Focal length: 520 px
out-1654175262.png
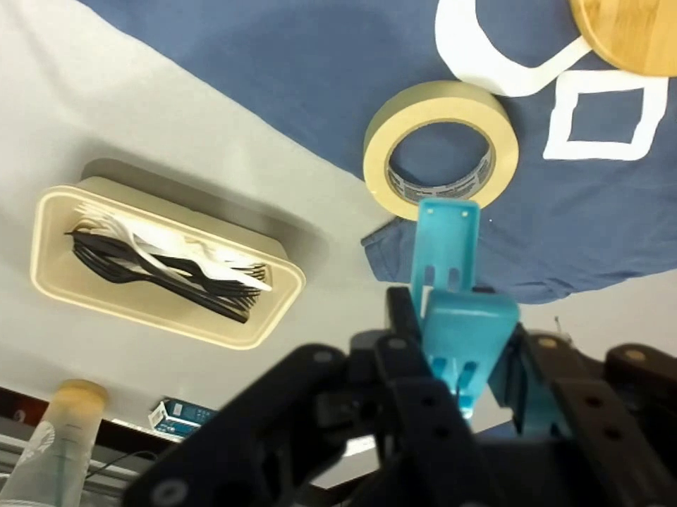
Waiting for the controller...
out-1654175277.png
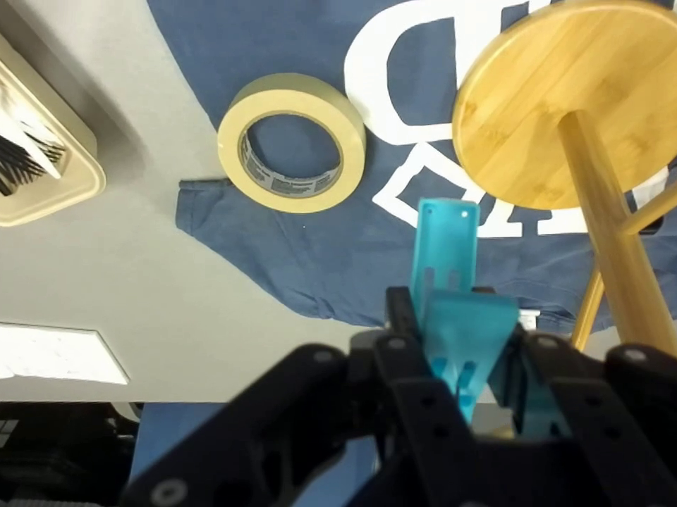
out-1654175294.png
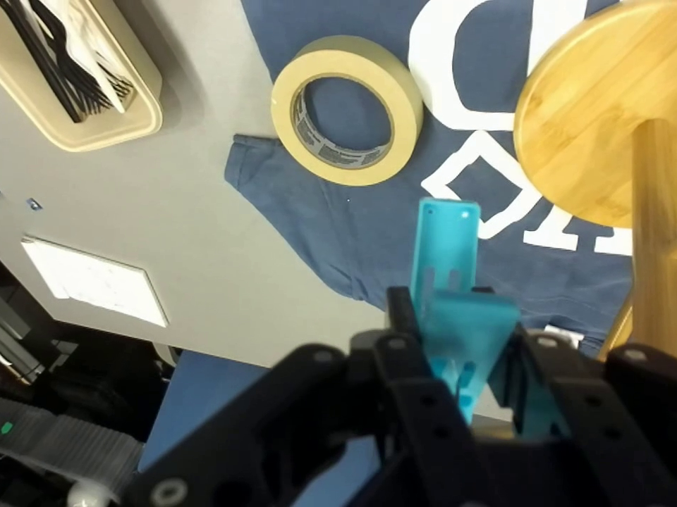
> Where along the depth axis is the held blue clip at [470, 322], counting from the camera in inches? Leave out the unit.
5.5
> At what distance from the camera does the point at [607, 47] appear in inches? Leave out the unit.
11.5
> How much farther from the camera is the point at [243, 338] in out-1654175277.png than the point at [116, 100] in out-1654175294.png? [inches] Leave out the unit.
8.2
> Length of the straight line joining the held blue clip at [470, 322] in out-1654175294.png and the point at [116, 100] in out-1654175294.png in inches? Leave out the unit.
16.5
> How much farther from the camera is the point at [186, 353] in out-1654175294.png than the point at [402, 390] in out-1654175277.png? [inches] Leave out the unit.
38.0
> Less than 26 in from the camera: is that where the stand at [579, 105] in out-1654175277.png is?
yes
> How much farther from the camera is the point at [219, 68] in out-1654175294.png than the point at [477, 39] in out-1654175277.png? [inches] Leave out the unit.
3.6
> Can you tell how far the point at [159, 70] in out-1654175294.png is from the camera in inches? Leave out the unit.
17.5
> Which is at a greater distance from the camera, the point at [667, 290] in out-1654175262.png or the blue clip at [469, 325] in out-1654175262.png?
point at [667, 290] in out-1654175262.png
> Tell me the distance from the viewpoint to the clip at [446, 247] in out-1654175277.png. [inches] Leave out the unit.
6.5
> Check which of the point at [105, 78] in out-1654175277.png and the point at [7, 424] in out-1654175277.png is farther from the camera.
point at [7, 424] in out-1654175277.png
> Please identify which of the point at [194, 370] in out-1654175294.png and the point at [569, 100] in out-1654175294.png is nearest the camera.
point at [569, 100] in out-1654175294.png
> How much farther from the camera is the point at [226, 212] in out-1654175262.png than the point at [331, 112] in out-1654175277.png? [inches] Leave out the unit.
4.0
